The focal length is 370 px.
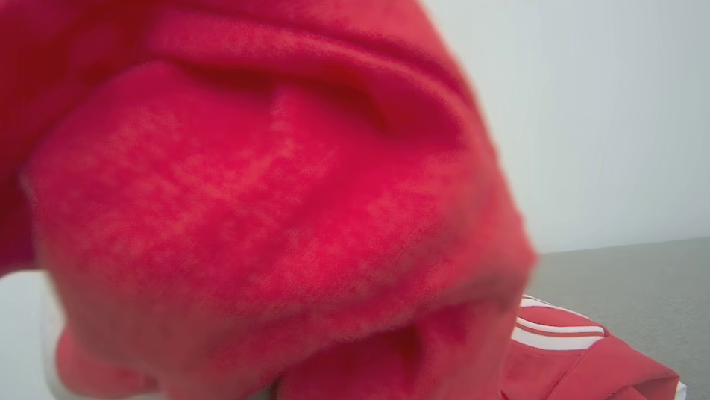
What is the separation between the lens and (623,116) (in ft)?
2.380

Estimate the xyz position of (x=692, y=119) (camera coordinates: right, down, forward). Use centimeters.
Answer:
(66.9, -15.9, 76.3)

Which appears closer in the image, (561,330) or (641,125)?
(561,330)

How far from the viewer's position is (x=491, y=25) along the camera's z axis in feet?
2.067

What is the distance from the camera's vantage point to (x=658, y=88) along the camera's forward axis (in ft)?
2.388

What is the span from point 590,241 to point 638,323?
35.0 centimetres

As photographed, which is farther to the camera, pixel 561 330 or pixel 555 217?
pixel 555 217

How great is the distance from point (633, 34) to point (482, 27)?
296mm

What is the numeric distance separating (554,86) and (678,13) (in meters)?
0.275

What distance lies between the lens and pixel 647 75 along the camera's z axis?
716 millimetres

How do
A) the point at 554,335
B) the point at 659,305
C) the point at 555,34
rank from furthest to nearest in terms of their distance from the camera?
the point at 555,34, the point at 659,305, the point at 554,335

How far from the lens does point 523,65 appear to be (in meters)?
0.659

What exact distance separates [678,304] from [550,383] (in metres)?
0.378

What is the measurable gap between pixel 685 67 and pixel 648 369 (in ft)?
2.461

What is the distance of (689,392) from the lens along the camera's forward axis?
34.0cm

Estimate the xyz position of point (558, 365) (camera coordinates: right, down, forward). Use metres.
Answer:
(0.140, 0.114, 0.257)

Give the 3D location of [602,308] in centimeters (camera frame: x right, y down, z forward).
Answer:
(32.1, 14.1, 49.1)

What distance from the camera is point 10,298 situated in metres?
0.567

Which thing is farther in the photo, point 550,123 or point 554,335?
point 550,123

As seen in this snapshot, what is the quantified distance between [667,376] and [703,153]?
0.783 meters

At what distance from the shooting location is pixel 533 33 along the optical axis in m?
0.648

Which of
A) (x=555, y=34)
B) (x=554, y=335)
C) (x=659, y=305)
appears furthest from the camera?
(x=555, y=34)

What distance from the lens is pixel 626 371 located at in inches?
9.45
